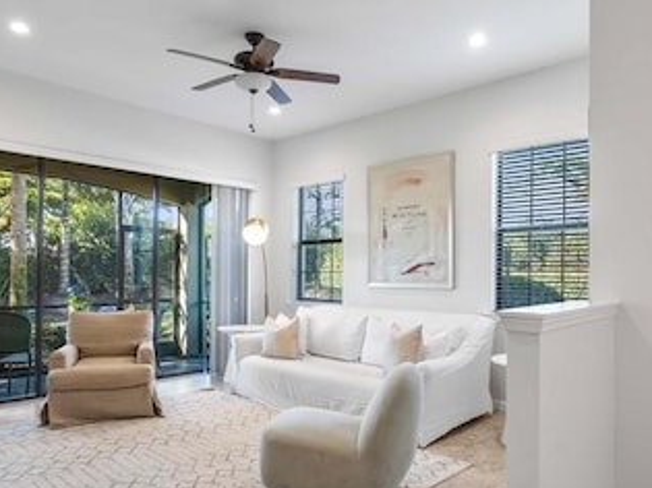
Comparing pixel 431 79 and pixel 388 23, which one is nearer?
pixel 388 23

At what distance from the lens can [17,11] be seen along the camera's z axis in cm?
357

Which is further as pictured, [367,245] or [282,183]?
[282,183]

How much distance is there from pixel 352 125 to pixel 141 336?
10.1ft

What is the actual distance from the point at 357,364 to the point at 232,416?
1.14 meters

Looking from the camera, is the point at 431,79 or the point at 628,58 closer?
the point at 628,58

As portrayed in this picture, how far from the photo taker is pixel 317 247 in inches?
243

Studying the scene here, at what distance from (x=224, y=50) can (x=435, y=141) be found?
6.88 feet

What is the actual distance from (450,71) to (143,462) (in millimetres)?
3728

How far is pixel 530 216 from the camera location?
4368 mm

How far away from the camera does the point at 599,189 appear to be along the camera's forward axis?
2.50m

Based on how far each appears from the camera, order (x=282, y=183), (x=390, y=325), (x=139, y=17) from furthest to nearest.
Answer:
(x=282, y=183)
(x=390, y=325)
(x=139, y=17)

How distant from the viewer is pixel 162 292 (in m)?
5.78

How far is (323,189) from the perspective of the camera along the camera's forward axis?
6151 mm

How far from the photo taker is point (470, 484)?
2.78m

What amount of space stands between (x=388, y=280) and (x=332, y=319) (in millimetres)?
710

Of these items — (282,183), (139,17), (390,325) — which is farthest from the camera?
(282,183)

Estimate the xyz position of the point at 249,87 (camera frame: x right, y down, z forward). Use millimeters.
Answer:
(-522, -1078, 3754)

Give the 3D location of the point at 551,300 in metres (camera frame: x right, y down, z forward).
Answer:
(1.87, 0.48, 4.21)

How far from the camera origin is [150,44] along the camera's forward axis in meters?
4.01

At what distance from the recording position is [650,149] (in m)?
2.35

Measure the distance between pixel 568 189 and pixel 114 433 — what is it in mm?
3919

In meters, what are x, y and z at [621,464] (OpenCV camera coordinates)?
(1.39, 1.03, 2.32)
